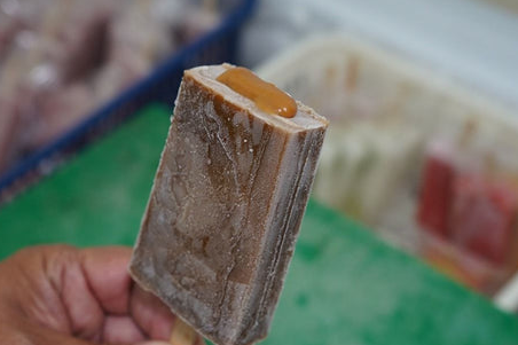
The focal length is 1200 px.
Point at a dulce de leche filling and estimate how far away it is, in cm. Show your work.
Location: (259, 92)
Endpoints: (224, 71), (295, 112)
Size in the image = √((295 - 224)² + (112 - 71)²) = 82 px
Actual size ≈ 2.6 cm
Distance = focal length · actual size / size in the image = 1200 · 2.6 / 82 = 38.0 cm
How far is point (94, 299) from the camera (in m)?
0.529
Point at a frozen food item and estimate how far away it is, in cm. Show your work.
Location: (227, 202)
Endpoints: (206, 337), (248, 71)
Size in the image = √((248 - 206)² + (337 - 71)²) = 269 px
Actual size ≈ 8.9 cm
Distance = focal length · actual size / size in the image = 1200 · 8.9 / 269 = 39.7 cm
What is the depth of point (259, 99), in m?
0.379
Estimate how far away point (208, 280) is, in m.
0.414
